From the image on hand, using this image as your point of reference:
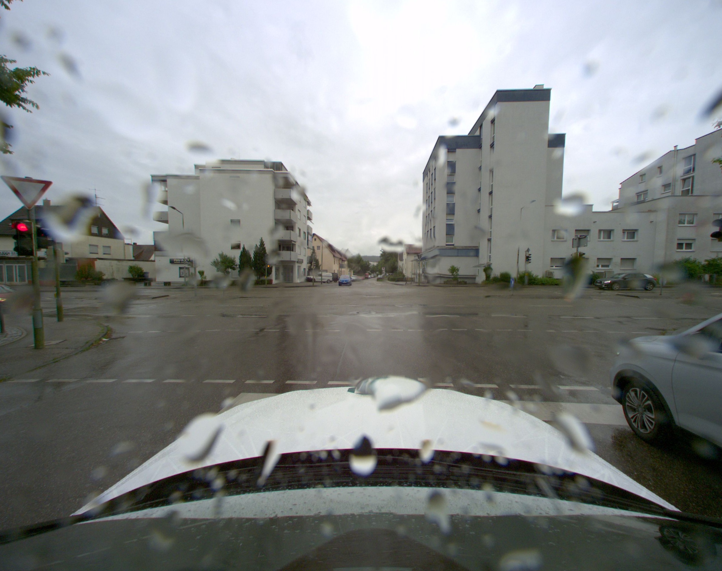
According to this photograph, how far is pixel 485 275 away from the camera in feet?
111

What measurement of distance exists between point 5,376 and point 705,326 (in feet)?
32.0

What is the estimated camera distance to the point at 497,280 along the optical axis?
2997 cm

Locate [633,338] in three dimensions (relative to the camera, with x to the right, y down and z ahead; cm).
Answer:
(288, 58, 290)

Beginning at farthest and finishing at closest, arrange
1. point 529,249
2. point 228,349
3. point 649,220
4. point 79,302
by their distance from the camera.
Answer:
point 649,220
point 529,249
point 79,302
point 228,349

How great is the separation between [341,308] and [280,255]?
24401 mm

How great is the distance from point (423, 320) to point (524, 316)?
16.0 ft

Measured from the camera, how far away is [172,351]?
21.6 feet

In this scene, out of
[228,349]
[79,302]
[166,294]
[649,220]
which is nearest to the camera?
[228,349]

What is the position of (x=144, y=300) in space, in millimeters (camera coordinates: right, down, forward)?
(-16257, 1186, 19865)

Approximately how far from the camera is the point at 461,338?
752 cm

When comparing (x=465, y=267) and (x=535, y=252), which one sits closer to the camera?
(x=535, y=252)

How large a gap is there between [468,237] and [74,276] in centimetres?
4909

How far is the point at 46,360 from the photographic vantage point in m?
5.92

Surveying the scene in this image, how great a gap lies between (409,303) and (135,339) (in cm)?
1259

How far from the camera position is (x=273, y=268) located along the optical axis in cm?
3569

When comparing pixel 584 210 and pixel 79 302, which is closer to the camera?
pixel 79 302

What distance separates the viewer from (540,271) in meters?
31.4

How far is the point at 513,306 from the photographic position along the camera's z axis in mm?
14984

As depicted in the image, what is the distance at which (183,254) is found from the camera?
37785 mm

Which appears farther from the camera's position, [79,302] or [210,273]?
[210,273]

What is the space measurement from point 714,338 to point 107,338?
42.2 feet

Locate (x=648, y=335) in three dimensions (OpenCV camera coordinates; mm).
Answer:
(2866, 520, 2746)
